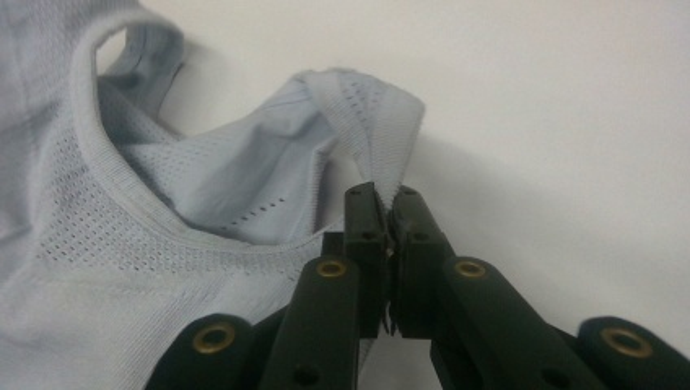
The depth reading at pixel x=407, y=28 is 9 in.
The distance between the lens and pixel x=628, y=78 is 7 in.
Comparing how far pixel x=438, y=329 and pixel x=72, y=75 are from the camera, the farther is pixel x=72, y=75.
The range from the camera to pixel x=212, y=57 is 9 in.
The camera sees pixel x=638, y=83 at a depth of 7 in.
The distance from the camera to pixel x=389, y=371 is 5 in.
